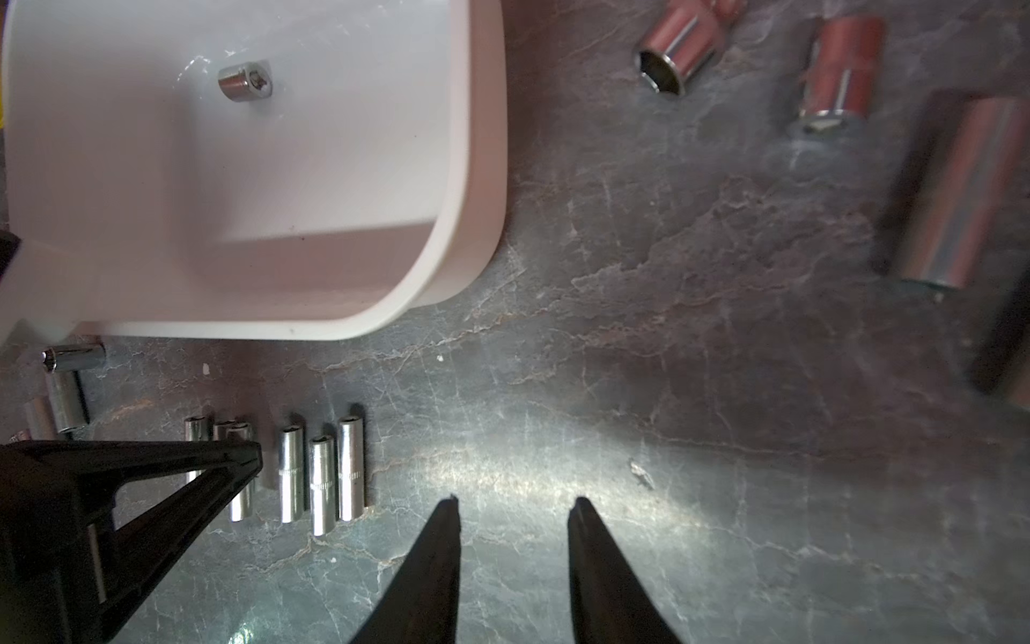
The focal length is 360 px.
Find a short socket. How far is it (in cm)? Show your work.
Position in the image: (323, 446)
Edges: (322, 436), (323, 534)
Size in pixels = √((323 − 322)² + (534 − 436)²) = 98 px
Real size ≈ 4.8 cm
Depth = focal length × real size / size in pixels = 360 × 4.8 / 98 = 17.6 cm
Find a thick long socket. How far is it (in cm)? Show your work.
Position in the image: (352, 425)
Edges: (351, 416), (351, 520)
Size in pixels = 520 − 416 = 104 px
Real size ≈ 4.9 cm
Depth = focal length × real size / size in pixels = 360 × 4.9 / 104 = 17.0 cm
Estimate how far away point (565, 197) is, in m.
0.15
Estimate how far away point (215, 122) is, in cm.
21.3
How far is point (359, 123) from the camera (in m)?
0.18
